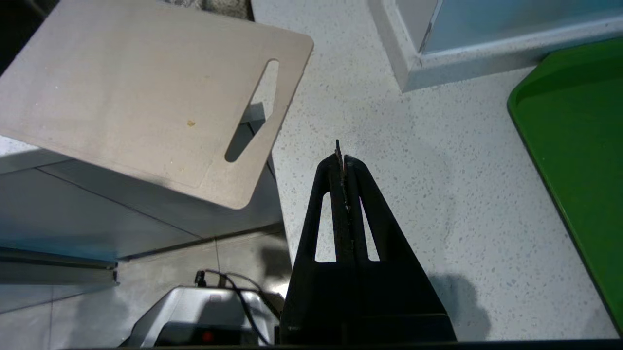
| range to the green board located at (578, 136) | 35.9cm |
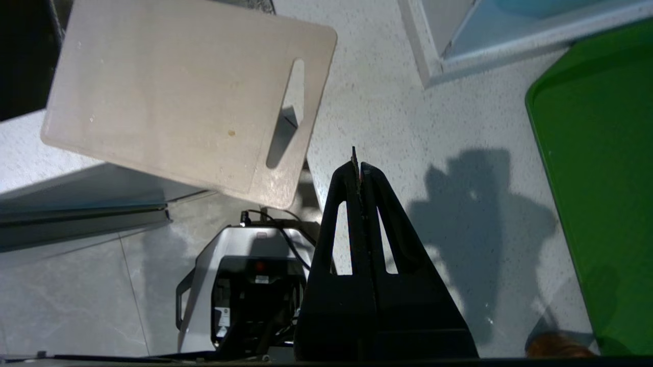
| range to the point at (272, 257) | 109.2cm |
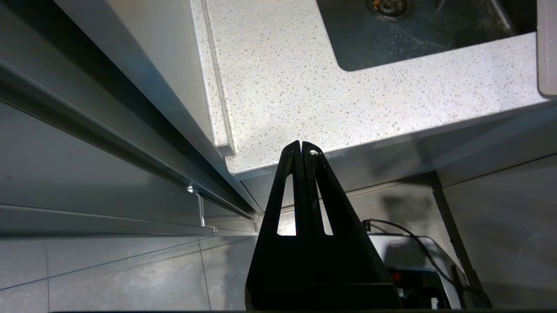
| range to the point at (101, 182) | 16.8cm |
